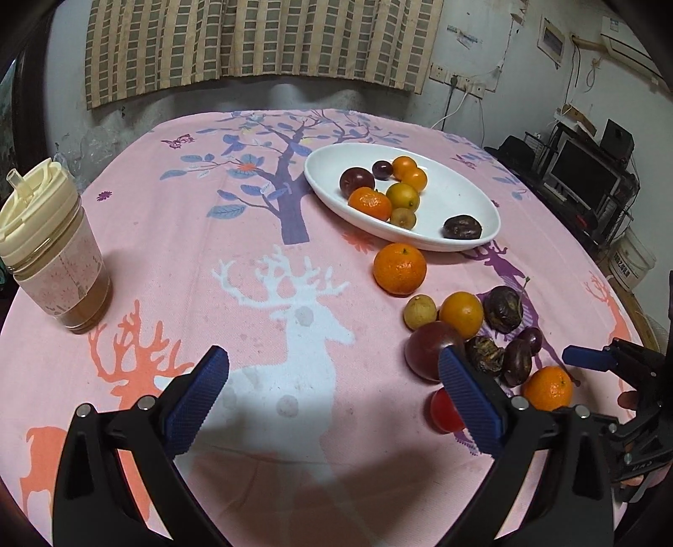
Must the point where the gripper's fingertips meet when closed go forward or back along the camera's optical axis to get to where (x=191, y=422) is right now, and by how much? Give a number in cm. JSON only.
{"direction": "back", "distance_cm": 6.1}

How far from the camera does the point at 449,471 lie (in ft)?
0.378

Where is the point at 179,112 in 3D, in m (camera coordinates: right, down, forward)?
(-0.633, -0.679, 0.771)

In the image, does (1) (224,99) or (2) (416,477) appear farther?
(1) (224,99)

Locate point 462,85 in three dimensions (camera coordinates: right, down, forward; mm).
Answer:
(631, -935, 886)

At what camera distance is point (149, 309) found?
16.1 centimetres

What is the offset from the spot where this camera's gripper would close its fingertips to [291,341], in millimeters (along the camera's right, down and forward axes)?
(-27, 8, 38)

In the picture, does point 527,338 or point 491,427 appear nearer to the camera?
point 491,427

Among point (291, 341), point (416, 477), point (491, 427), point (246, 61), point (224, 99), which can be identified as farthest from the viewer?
point (224, 99)

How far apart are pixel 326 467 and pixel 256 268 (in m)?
0.156

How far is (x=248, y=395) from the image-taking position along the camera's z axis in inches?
5.43

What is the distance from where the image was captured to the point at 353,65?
0.772 metres

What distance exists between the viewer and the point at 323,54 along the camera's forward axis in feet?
2.265

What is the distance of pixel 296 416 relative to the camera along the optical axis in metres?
0.134

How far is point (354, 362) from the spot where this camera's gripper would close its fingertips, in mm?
43

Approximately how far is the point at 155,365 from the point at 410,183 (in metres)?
0.335

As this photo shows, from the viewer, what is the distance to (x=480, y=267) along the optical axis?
9.91 inches

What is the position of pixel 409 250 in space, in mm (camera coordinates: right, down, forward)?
(61, -21, 200)

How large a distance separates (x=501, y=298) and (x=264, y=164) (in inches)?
13.28

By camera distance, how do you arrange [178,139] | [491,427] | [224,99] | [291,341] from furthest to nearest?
[224,99] → [178,139] → [291,341] → [491,427]

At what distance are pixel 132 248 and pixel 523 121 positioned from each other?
1.778 m

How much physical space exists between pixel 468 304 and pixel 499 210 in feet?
0.972

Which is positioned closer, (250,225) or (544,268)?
(250,225)

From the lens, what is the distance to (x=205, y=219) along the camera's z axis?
238 millimetres

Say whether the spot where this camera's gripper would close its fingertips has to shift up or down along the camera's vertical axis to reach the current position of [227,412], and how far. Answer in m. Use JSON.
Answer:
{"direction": "down", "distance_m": 0.045}

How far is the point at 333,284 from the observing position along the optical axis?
8.13 inches

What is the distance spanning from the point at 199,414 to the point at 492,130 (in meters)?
1.618
